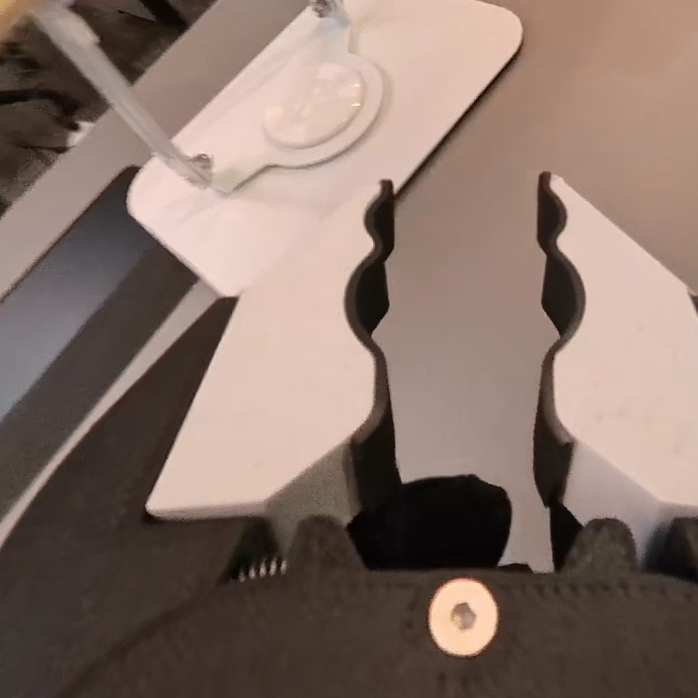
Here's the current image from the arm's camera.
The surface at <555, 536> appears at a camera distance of 19.6 centimeters.
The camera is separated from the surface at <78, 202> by 38.6 centimeters.
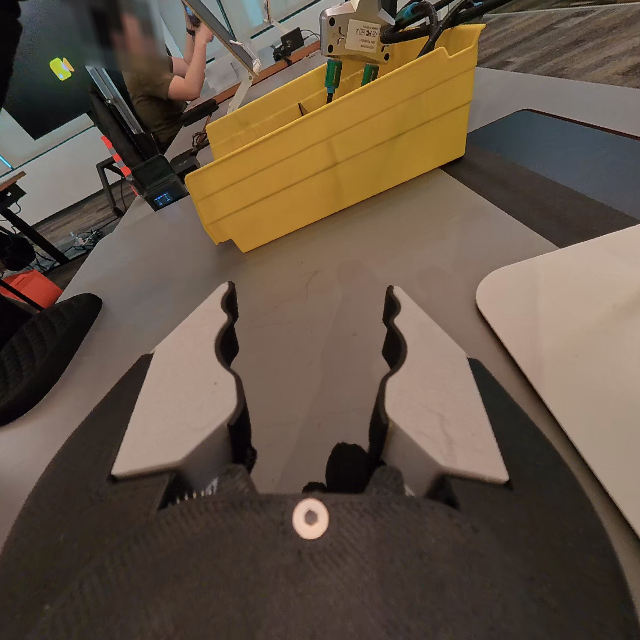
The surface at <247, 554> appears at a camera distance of 4.6 centimeters.
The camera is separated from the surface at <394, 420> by 7.2 centimeters.
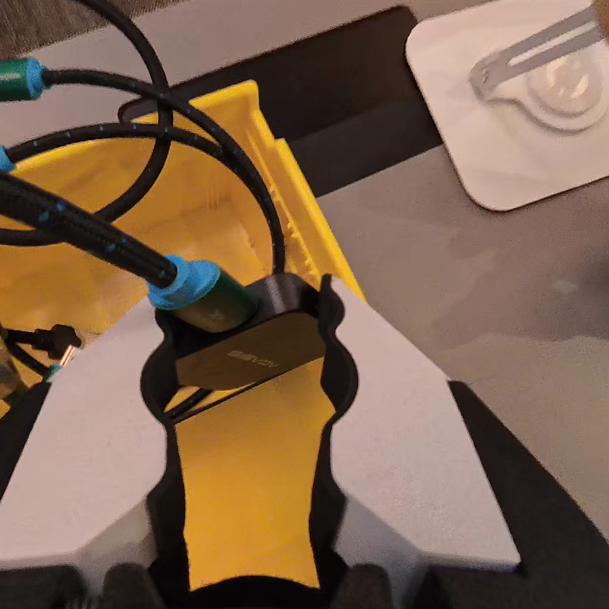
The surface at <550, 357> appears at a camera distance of 36.6 centimeters.
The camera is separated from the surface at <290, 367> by 17.7 centimeters.
